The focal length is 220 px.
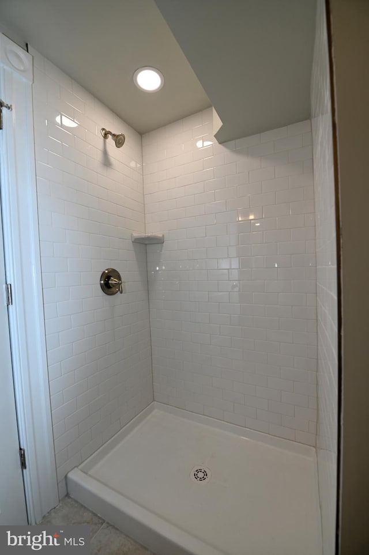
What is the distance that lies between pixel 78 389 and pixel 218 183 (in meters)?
1.73

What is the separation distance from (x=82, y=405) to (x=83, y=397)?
4 cm

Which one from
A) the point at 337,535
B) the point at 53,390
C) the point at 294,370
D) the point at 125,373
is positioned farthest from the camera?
the point at 125,373

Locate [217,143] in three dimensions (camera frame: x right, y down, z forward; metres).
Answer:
(0.25, -1.02, 1.64)

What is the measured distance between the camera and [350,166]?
1.61 ft

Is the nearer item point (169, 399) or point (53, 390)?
point (53, 390)

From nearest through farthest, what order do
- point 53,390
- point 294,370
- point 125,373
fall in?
point 53,390, point 294,370, point 125,373

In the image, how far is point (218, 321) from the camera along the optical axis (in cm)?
171

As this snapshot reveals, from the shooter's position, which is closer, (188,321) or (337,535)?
(337,535)

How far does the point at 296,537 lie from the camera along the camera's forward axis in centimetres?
102

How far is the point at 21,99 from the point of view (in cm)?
110

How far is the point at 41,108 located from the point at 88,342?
4.60 ft

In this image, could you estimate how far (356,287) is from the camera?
50 cm

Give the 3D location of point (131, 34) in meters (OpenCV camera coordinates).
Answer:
(-0.27, -1.25, 1.11)

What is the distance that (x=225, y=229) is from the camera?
163 cm

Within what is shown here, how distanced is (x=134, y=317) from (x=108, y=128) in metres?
1.48

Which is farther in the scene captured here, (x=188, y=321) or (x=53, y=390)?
(x=188, y=321)

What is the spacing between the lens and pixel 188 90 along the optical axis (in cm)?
149

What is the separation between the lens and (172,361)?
6.29 ft

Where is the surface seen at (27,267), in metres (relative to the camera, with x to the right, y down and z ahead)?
(-0.81, -0.05, 1.12)

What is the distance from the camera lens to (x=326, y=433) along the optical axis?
0.85 m

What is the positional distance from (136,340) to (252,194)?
148cm

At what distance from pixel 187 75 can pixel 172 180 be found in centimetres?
67
